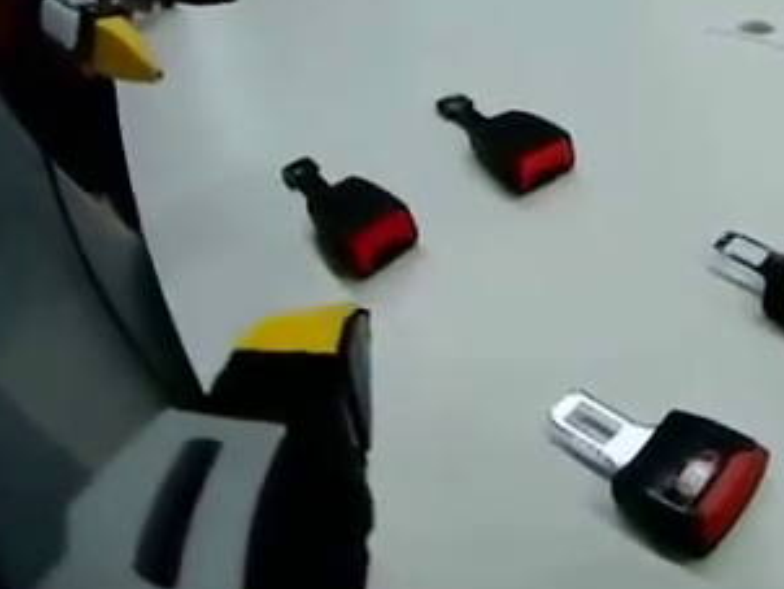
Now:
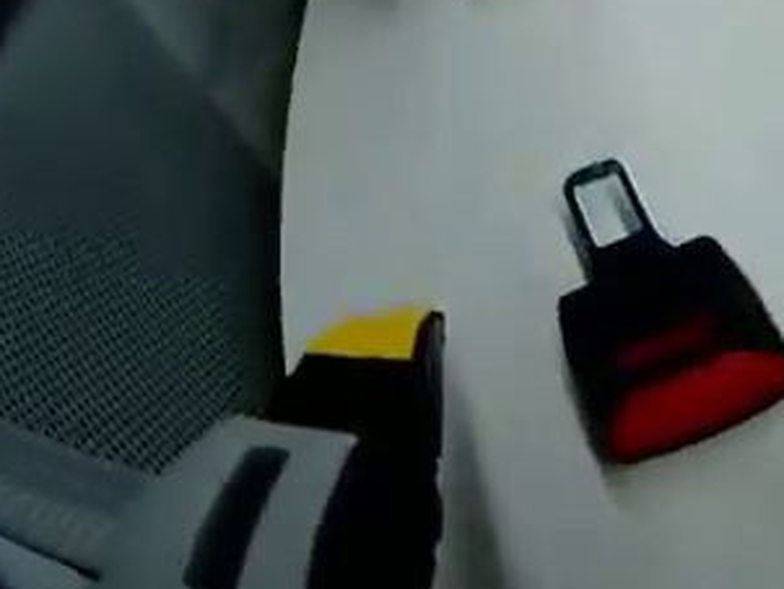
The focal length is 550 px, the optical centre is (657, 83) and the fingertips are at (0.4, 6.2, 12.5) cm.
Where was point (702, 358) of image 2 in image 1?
[721, 468]
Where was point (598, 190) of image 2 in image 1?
[575, 412]
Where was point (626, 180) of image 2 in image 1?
[592, 397]
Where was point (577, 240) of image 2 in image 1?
[580, 451]
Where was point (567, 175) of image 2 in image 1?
[546, 410]
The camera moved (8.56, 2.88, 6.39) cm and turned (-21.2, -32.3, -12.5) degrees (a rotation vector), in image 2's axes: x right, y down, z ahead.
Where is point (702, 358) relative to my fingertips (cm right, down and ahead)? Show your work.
Match in image 1: (721, 468)
Lens distortion: too large to triangulate
Depth: about 10.7 cm
Right of the camera: about 1.0 cm
Down from the camera: about 5.9 cm
Offset = (right, down, depth) - fingertips = (1.0, 5.9, 10.7) - (0.4, 6.2, 12.5) = (0.6, -0.3, -1.8) cm
Is that point where the fingertips would close? yes
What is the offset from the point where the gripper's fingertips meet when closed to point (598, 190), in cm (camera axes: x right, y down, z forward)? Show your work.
Match in image 1: (575, 412)
Lens distortion: too large to triangulate
Depth: about 17.6 cm
Right of the camera = (x - centre x) * depth / focal length = (598 - 657) * 17.6 / 550 = -1.9 cm
Down from the camera = (y - centre y) * depth / focal length = (190 - 83) * 17.6 / 550 = 3.4 cm
Offset = (right, down, depth) - fingertips = (-1.9, 3.4, 17.6) - (0.4, 6.2, 12.5) = (-2.3, -2.8, 5.1) cm
Is that point where the fingertips would close? no
